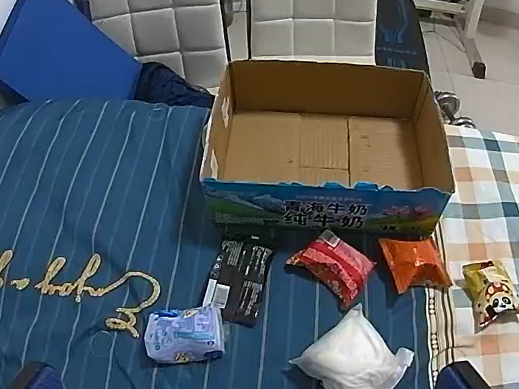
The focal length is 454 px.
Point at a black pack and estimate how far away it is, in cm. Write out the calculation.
Position in the image: (238, 280)
Edge pixels: (212, 270), (264, 284)
Apparent size = sqrt((264 - 212)**2 + (284 - 270)**2) = 54 px
True size ~ 7.2 cm
Distance = focal length * true size / apparent size = 454 * 7.2 / 54 = 60.5 cm
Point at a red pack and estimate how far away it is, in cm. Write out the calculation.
Position in the image: (332, 265)
Edge pixels: (306, 245), (364, 288)
Apparent size = sqrt((364 - 306)**2 + (288 - 245)**2) = 72 px
True size ~ 9.5 cm
Distance = focal length * true size / apparent size = 454 * 9.5 / 72 = 59.9 cm
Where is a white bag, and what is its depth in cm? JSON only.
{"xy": [353, 368], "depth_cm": 47.3}
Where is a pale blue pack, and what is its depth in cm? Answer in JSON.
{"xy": [185, 337], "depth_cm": 52.6}
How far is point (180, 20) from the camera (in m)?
1.130
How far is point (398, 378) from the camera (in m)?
0.487
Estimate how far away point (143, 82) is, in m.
1.162
